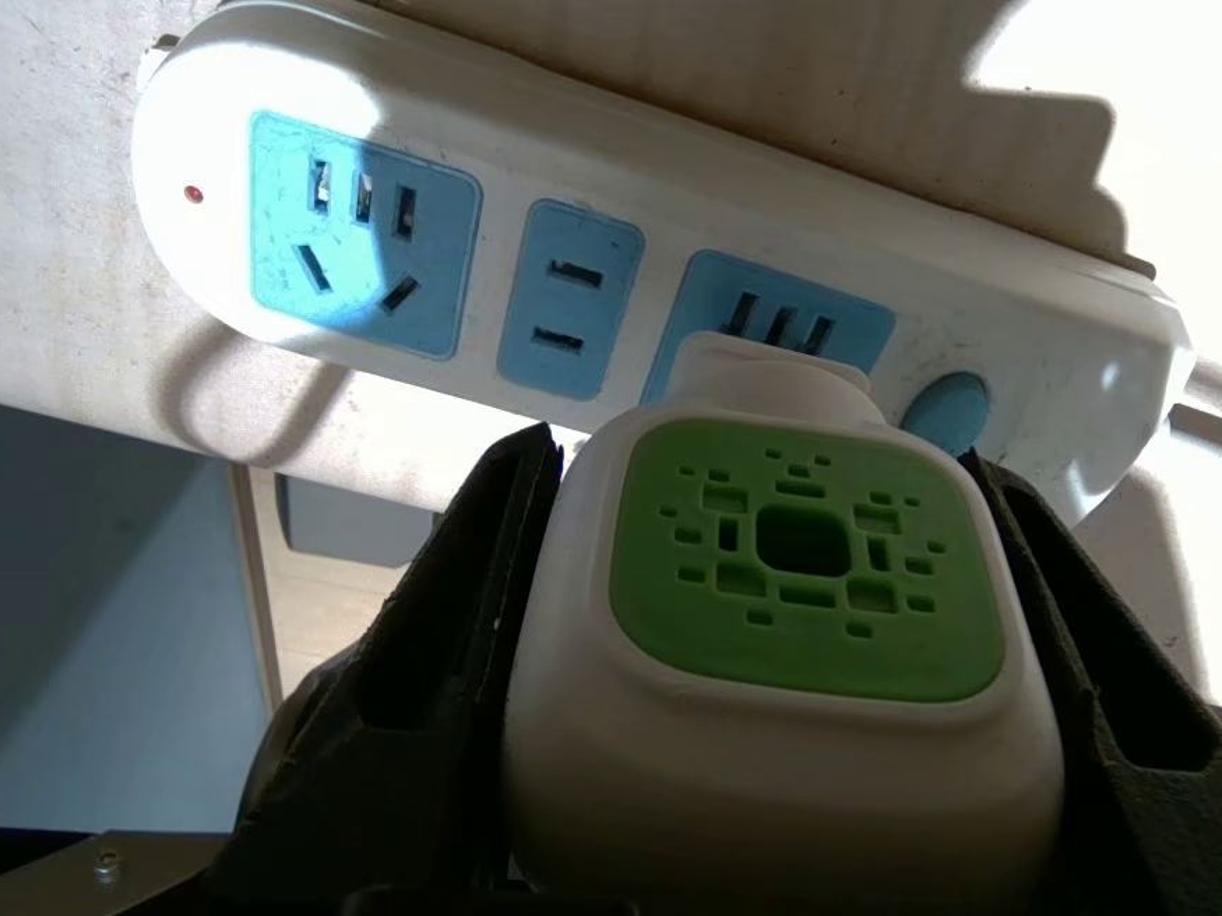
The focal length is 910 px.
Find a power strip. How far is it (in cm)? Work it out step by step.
Position in the image: (435, 214)
Edge pixels: (137, 114), (1140, 448)
Size in the image = √((1140 - 137)² + (448 - 114)²) = 1057 px
Actual size ≈ 17.8 cm
Distance from the camera = focal length · actual size / size in the image = 910 · 17.8 / 1057 = 15.3 cm
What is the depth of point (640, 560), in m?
0.086
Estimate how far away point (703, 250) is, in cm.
14.9
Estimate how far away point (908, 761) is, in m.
0.076
